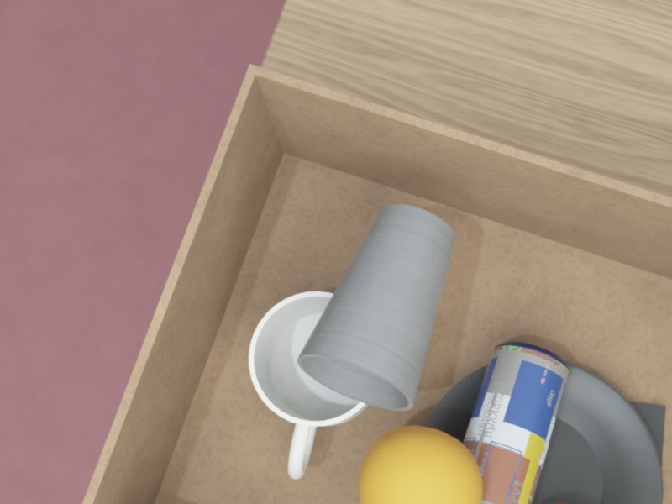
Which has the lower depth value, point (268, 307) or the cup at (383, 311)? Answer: the cup at (383, 311)
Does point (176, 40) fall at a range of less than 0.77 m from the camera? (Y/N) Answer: N
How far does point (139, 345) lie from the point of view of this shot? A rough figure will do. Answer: 1.57 m
